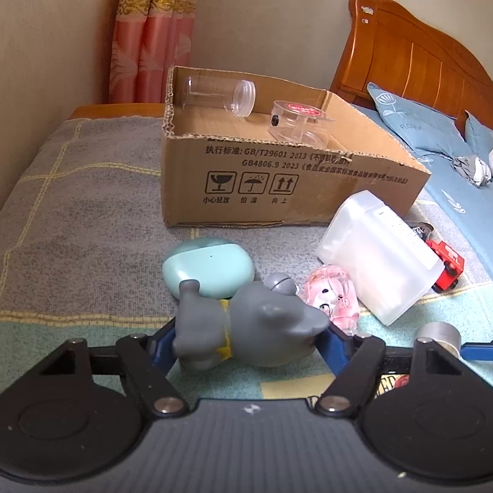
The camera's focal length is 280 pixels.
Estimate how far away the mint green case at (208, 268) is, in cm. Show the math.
True size ≈ 6.0 cm
Edges: (162, 268), (255, 268)
Size in pixels = 255 - 162 = 93 px
Distance = focal length × true size / size in pixels = 280 × 6.0 / 93 = 18.1 cm
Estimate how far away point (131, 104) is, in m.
0.368
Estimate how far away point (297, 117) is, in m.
0.305
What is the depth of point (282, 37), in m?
1.013
